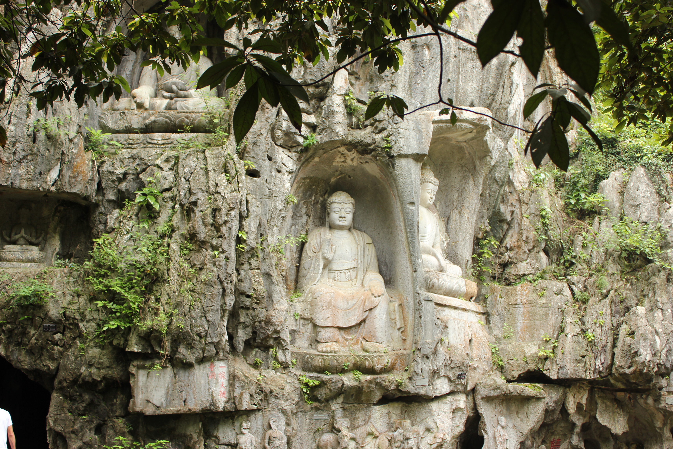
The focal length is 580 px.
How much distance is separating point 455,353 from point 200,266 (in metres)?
3.64

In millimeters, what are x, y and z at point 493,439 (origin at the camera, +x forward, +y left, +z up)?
(7840, -2129, -2912)

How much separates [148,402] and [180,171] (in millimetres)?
2472

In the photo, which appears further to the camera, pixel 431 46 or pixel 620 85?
pixel 431 46

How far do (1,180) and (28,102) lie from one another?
94 centimetres

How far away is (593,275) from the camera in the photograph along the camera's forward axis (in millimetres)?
8891

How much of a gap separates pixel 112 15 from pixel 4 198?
3.44 meters

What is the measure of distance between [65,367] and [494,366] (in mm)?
5599

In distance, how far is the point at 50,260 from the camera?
6.99 meters

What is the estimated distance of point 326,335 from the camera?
24.0 feet

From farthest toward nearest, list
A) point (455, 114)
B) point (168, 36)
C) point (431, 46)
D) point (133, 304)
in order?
point (431, 46), point (133, 304), point (168, 36), point (455, 114)

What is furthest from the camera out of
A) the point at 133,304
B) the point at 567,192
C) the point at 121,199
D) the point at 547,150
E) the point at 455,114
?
the point at 567,192

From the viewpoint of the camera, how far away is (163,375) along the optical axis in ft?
19.0

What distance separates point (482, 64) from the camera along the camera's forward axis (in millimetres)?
1419

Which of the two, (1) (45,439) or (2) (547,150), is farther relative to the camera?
(1) (45,439)

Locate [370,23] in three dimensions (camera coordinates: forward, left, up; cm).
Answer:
(384, -22, 134)

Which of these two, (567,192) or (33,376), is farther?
(567,192)

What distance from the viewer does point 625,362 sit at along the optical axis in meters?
7.86

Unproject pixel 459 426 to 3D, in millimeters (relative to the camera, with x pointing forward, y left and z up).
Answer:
(7695, -1636, -2687)

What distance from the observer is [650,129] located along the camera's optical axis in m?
10.5

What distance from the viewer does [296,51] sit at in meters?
3.95

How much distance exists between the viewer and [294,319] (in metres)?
7.38

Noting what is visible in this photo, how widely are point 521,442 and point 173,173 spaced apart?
5922 mm
